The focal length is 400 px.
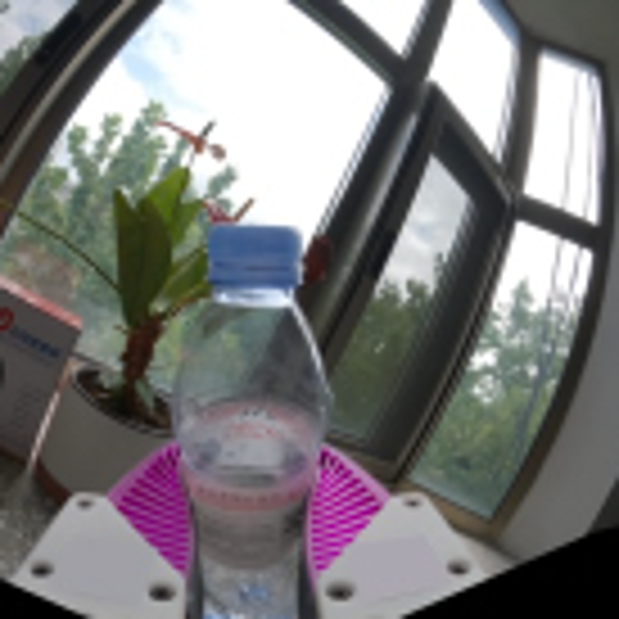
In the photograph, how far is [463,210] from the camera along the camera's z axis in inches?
48.82

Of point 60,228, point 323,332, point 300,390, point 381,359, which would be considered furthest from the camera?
point 381,359

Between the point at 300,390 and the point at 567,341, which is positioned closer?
the point at 300,390

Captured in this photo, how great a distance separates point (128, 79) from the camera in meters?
0.660

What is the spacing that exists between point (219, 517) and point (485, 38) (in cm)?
188.8

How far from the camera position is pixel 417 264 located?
1149 millimetres

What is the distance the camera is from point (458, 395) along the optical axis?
128.3cm

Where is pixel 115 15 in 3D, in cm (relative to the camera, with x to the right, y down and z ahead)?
(-35.0, -57.1, 53.3)

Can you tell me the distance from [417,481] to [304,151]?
111.5cm

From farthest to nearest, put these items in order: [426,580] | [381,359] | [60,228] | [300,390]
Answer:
1. [381,359]
2. [60,228]
3. [300,390]
4. [426,580]

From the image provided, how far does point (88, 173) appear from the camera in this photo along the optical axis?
663 mm

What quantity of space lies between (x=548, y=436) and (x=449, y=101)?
3.690 feet

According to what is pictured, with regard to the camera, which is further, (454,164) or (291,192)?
(454,164)

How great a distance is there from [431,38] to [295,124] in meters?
0.667

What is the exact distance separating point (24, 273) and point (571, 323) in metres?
1.644

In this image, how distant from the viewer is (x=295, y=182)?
922mm

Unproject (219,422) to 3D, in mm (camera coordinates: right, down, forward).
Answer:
(-23, 30, 99)

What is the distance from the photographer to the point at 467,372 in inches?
50.79

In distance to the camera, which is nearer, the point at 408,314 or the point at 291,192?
the point at 291,192

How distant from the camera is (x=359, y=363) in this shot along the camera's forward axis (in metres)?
1.089

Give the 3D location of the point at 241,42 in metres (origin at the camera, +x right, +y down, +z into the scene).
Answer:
(-0.137, -0.632, 0.774)

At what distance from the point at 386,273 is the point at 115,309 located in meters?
0.704

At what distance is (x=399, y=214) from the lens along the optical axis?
930 mm
